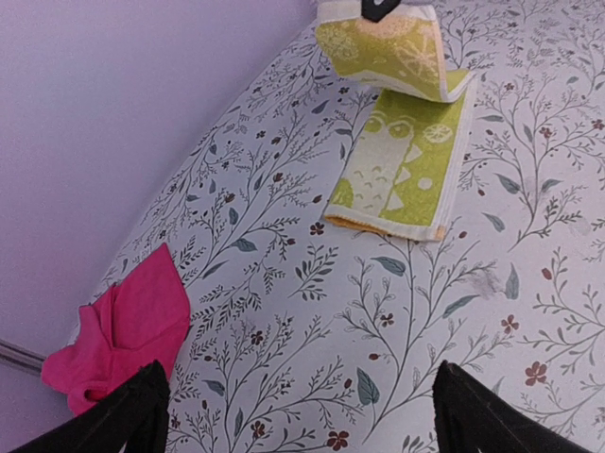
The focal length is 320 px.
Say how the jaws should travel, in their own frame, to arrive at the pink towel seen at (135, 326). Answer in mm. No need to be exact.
left: 221, down: 201, forward: 219
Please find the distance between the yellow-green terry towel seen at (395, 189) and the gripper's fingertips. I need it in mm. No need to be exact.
251
